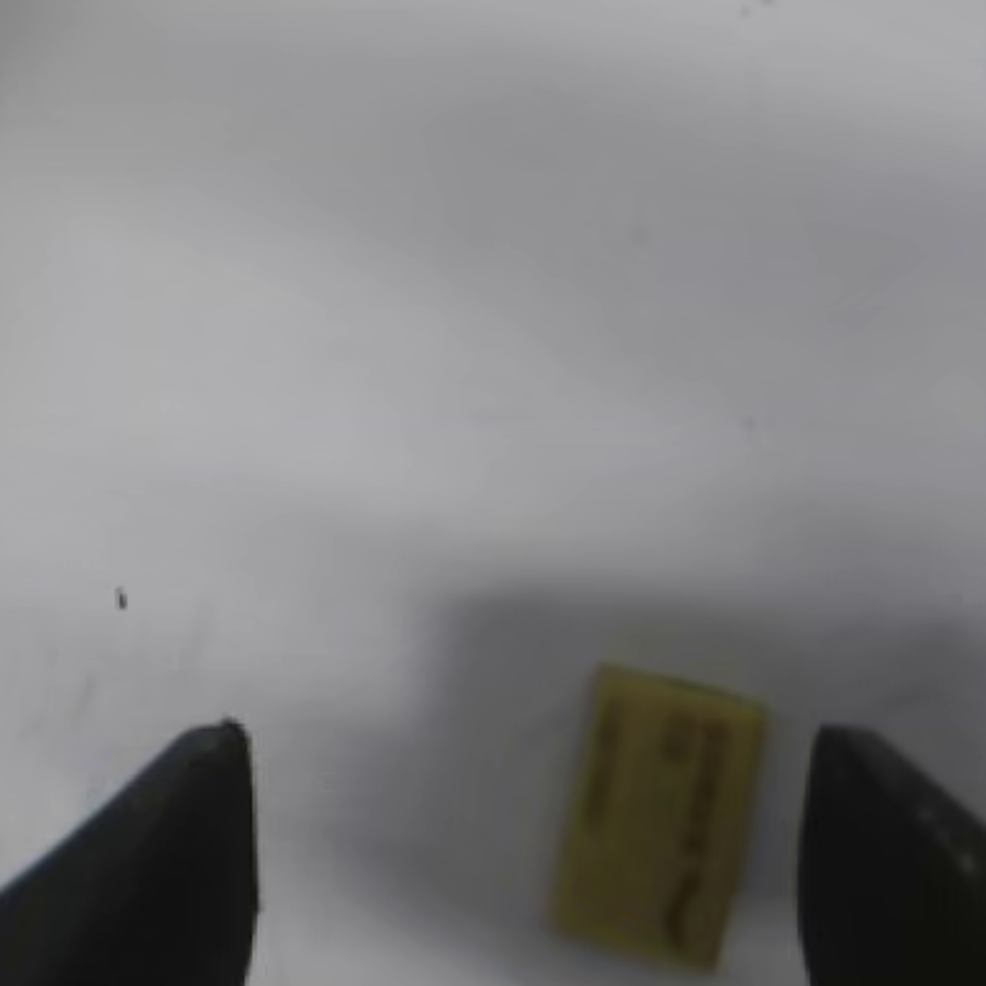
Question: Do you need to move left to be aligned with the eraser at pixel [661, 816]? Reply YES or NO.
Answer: NO

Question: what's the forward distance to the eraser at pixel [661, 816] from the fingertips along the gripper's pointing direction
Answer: 3.0 cm

